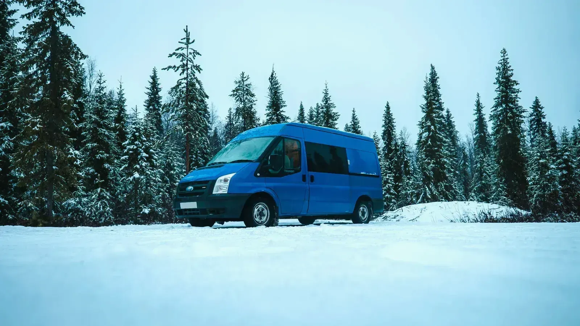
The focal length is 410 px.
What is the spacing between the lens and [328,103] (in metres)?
46.2

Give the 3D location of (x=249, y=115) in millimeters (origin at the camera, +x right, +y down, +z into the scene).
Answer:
(-3276, -3893, 33375)

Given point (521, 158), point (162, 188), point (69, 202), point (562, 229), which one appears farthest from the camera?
point (521, 158)

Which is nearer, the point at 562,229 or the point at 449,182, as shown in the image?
the point at 562,229

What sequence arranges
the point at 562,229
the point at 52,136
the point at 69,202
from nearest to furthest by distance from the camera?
the point at 562,229 < the point at 52,136 < the point at 69,202

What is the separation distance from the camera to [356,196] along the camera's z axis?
11.9 meters

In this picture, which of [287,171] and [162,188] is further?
[162,188]

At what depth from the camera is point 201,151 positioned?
4241 cm

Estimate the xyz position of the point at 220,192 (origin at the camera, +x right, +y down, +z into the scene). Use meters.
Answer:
(-1.44, 0.62, 8.54)

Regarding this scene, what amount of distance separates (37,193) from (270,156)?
15.2 m

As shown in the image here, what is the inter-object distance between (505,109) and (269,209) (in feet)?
133

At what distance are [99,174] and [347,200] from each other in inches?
971

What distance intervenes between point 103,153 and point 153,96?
26203mm

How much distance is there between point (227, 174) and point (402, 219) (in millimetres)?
8170

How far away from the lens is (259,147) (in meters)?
9.47

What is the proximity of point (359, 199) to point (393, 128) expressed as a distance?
140 feet

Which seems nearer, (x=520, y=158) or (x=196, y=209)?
(x=196, y=209)

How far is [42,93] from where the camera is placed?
761 inches

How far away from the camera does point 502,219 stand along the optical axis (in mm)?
11031

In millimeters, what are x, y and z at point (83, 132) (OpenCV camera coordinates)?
(-15718, -2336, 31406)

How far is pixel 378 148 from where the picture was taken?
4788 centimetres

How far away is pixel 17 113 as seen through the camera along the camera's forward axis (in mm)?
24734

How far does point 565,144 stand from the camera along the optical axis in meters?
37.4
